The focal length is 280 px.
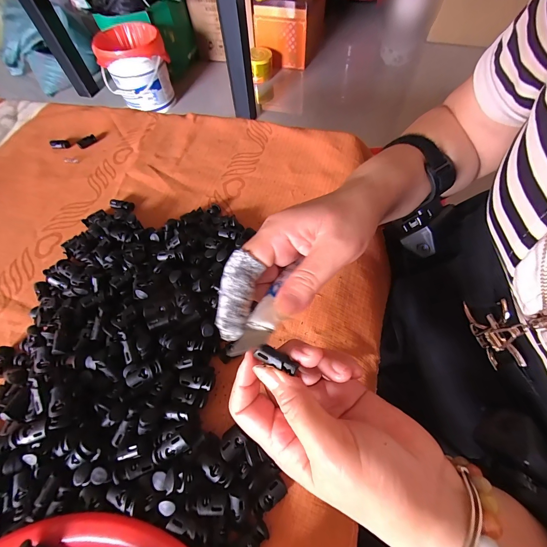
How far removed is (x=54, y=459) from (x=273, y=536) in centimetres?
16.4

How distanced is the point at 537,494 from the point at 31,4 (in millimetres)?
1775

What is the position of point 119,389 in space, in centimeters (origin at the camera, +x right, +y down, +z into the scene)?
(-12.3, 9.2, 22.1)

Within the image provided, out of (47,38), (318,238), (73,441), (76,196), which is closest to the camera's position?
(318,238)

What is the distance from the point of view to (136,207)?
0.343m

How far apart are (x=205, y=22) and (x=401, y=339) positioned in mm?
1714

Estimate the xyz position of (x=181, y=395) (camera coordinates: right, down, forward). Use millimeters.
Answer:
(-72, 95, 216)

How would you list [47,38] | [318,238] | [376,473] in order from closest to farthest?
[376,473] < [318,238] < [47,38]

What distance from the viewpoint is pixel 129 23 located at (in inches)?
43.32

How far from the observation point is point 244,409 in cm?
17.1

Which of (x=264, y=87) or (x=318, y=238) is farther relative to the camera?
(x=264, y=87)

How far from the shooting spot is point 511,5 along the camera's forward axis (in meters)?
1.338

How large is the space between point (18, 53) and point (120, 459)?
1.963m

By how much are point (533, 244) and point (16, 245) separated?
0.475 metres

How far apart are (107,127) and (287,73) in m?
1.373

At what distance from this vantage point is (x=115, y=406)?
0.204 metres

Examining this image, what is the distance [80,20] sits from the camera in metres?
1.273

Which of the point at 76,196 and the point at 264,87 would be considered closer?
the point at 76,196

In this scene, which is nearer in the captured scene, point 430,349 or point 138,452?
point 138,452

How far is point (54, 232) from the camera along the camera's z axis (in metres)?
0.332

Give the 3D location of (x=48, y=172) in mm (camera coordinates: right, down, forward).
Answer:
(-315, -142, 388)

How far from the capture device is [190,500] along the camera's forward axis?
0.599ft

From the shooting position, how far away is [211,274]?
268 mm
